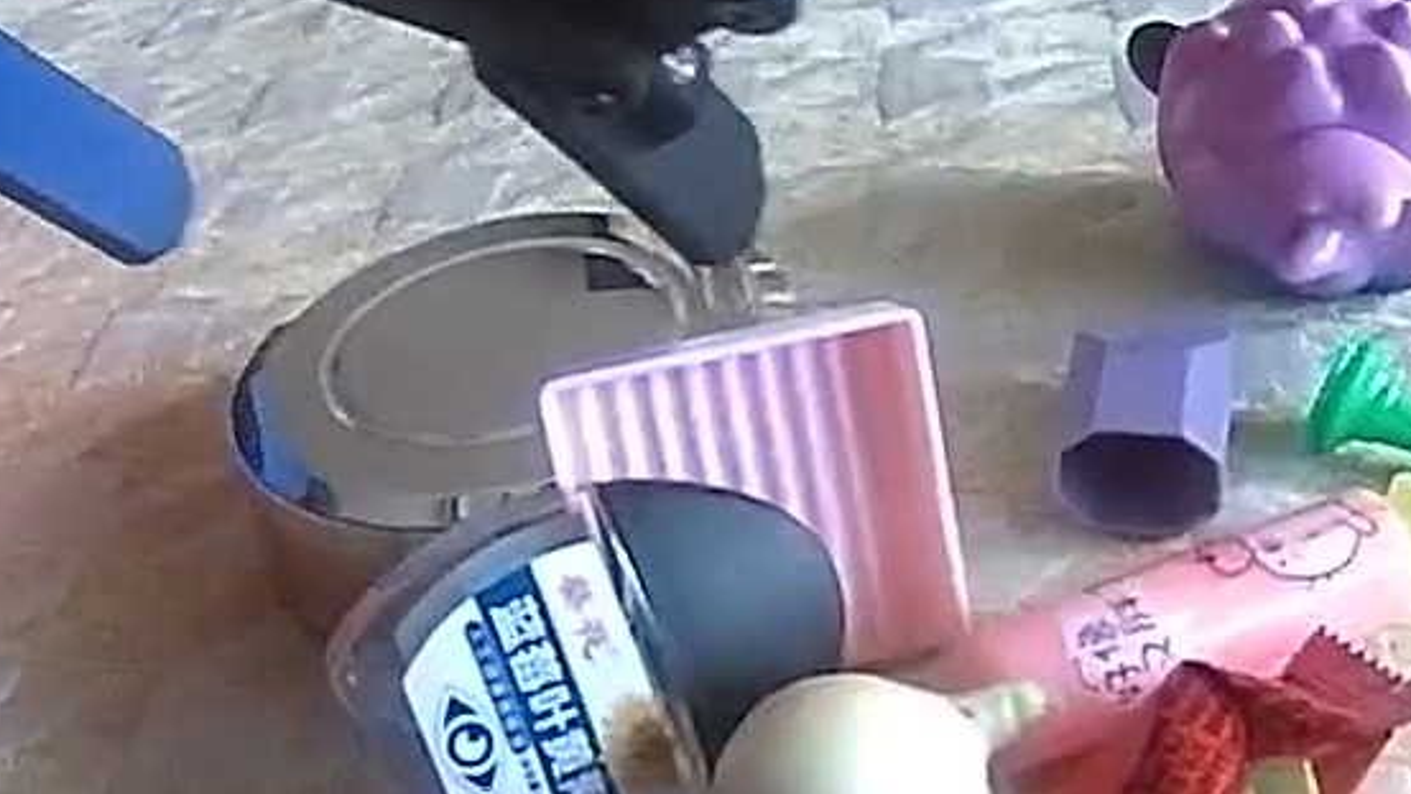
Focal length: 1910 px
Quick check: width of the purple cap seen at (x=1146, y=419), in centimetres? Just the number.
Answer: 2.1
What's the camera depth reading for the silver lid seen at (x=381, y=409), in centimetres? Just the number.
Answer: 23.3
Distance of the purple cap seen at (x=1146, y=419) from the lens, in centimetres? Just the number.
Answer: 23.0
